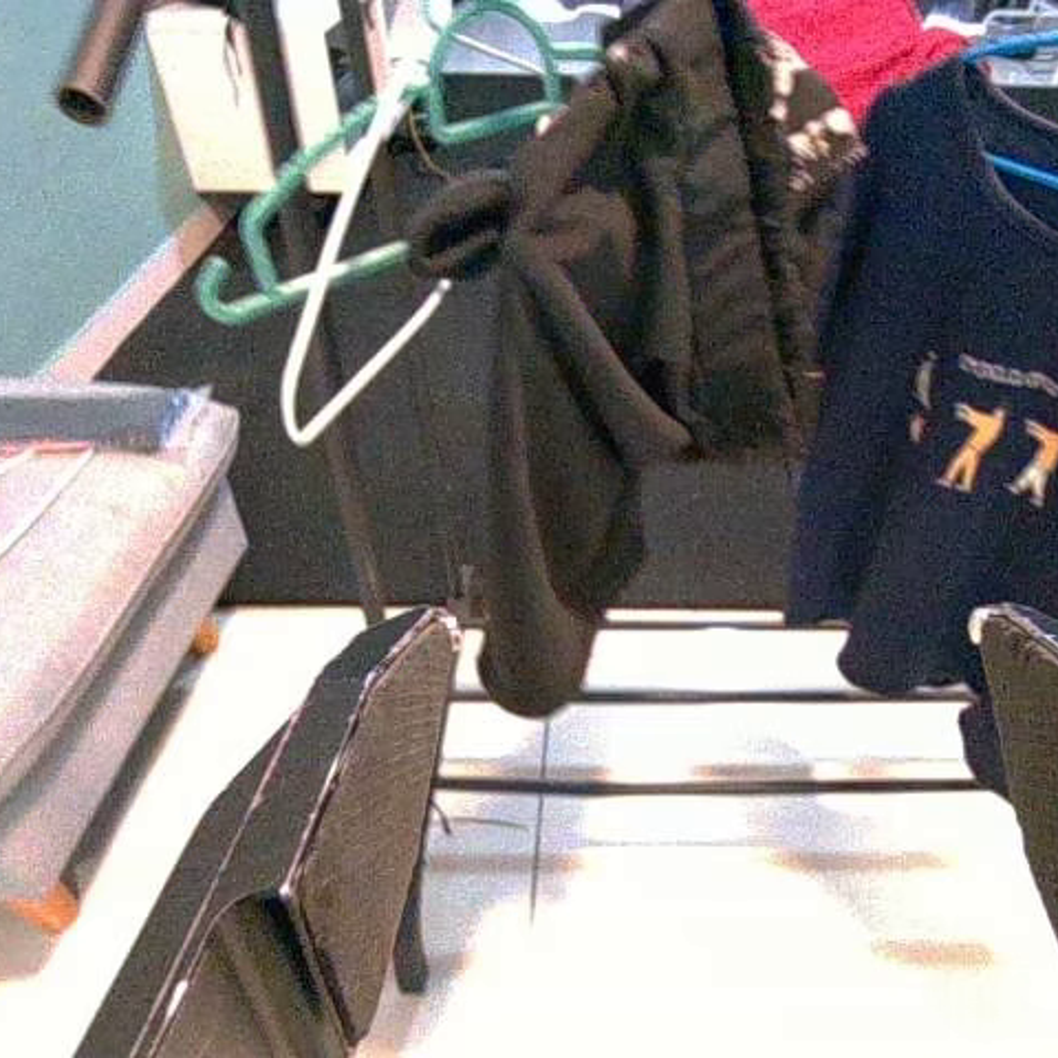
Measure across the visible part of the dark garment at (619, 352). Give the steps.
Physical size ≈ 20.7 cm
Endpoints: (445, 193), (732, 456)
Size in the image = √((732 − 445)² + (456 − 193)²) = 389 px
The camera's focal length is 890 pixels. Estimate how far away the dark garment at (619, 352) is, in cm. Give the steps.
Distance from the camera = focal length × physical size / size in the image = 890 × 20.7 / 389 = 47.4 cm
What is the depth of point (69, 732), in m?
0.795
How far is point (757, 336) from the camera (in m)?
0.461
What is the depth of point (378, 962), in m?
0.083
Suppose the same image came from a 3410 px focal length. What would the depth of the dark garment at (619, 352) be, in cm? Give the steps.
Distance from the camera = focal length × physical size / size in the image = 3410 × 20.7 / 389 = 181.5 cm
